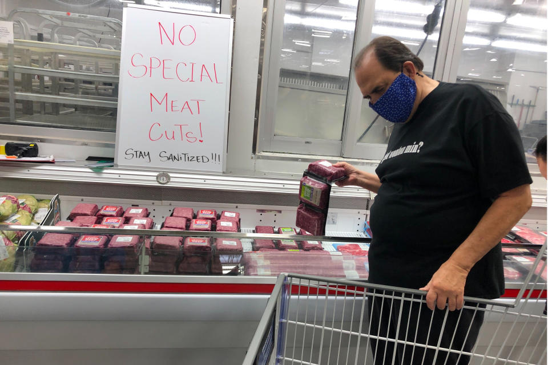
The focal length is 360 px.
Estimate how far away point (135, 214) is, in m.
2.143
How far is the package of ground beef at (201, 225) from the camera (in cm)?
201.2
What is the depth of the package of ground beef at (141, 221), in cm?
201.6
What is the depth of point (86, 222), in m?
1.969
